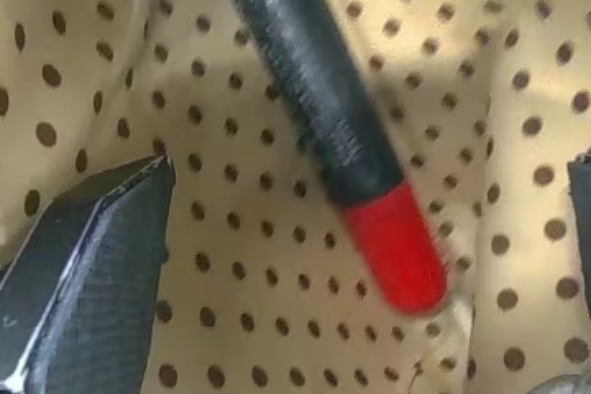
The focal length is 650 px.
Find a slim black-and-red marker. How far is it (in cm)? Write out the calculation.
Pixel: (301, 76)
Opposite edges: (269, 71), (344, 38)
Apparent span = sqrt((344 - 269)^2 + (71 - 38)^2) = 82 px
Real span ≈ 1.7 cm
Distance = focal length * real span / apparent span = 650 * 1.7 / 82 = 13.5 cm
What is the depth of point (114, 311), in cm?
7.7
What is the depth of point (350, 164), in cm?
14.1
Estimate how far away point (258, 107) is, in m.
0.143
